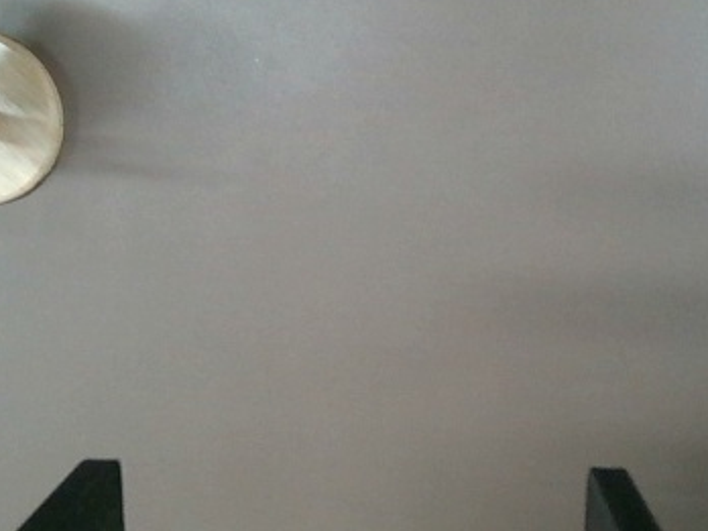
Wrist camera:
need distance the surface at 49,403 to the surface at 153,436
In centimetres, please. About 8.6 centimetres
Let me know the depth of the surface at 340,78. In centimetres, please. About 57.0 centimetres
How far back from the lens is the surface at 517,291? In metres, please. About 0.591 metres
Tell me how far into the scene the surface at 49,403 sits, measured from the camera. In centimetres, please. About 64.9 centimetres
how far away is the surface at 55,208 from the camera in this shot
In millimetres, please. About 614 millimetres
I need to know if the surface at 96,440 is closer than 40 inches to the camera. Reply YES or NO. YES
